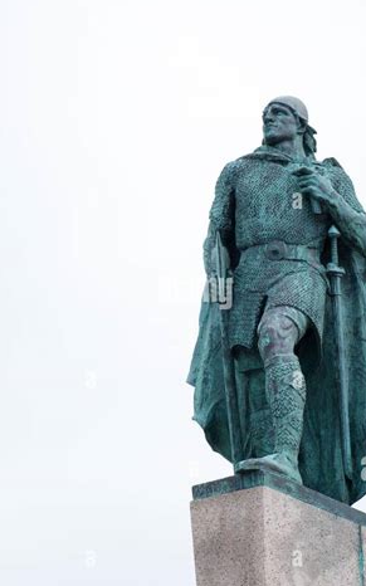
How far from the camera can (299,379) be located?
45.2ft

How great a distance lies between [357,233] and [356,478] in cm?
192

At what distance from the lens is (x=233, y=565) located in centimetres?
1286

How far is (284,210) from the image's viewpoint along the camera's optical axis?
14500mm

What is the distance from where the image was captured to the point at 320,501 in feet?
43.5

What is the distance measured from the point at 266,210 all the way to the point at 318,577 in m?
3.08

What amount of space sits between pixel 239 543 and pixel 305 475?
181 centimetres

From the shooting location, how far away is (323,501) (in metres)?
13.3

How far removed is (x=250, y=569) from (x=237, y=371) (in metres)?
2.16

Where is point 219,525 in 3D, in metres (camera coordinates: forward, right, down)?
(13.04, 0.26, 1.64)

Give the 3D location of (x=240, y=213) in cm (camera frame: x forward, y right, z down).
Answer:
(1471, 46, -63)

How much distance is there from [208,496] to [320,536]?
2.77ft

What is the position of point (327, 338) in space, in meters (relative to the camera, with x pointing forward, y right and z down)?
(14.48, 1.13, 0.36)

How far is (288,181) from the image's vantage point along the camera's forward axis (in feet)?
48.0

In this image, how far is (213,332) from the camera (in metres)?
14.8

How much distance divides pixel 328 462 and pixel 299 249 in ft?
5.50

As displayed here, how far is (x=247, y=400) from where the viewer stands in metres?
14.5

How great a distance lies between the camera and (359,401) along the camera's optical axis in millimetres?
14581
